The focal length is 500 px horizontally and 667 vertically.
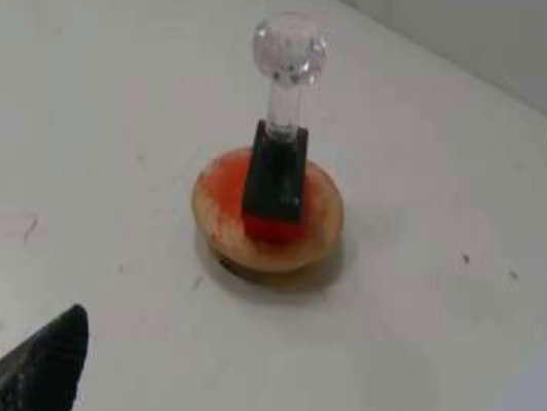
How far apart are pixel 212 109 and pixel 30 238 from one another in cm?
12.7

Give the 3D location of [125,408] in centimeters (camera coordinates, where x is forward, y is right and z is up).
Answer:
(16.5, -4.7, -4.9)

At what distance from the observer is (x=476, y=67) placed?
0.376 meters

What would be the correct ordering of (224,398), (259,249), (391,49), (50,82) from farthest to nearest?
(391,49) > (50,82) > (259,249) > (224,398)

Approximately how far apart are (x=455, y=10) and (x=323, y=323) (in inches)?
10.18

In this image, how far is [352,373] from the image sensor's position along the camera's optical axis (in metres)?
0.187

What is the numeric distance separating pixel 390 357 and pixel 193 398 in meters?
0.076

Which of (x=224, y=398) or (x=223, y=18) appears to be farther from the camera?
(x=223, y=18)

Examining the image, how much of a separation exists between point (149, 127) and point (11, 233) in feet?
0.301

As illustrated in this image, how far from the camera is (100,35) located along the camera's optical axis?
357 mm

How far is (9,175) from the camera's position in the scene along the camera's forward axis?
0.236 meters

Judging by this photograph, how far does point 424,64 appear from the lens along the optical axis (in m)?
0.390

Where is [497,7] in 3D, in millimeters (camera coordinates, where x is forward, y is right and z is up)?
(347, 161, 106)

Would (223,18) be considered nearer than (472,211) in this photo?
No

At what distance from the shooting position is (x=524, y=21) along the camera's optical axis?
0.335m

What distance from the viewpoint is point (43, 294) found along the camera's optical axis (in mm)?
191

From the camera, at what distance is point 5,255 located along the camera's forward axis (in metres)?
0.203

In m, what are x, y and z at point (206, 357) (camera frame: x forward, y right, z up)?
(0.182, -0.024, -0.041)

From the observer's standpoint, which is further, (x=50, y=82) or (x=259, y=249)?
(x=50, y=82)

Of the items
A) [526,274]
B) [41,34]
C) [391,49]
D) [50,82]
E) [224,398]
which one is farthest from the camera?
[391,49]

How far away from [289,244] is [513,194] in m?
0.153

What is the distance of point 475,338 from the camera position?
0.676ft

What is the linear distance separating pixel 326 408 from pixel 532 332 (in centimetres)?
10.2
